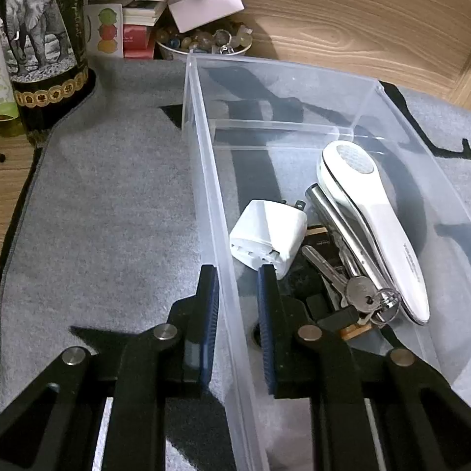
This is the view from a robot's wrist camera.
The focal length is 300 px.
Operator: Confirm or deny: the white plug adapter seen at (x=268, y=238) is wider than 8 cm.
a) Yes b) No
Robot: b) No
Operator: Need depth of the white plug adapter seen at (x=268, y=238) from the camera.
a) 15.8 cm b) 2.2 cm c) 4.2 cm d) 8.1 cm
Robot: a) 15.8 cm
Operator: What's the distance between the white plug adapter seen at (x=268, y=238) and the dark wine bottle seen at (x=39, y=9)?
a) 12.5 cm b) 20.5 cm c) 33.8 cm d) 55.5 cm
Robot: b) 20.5 cm
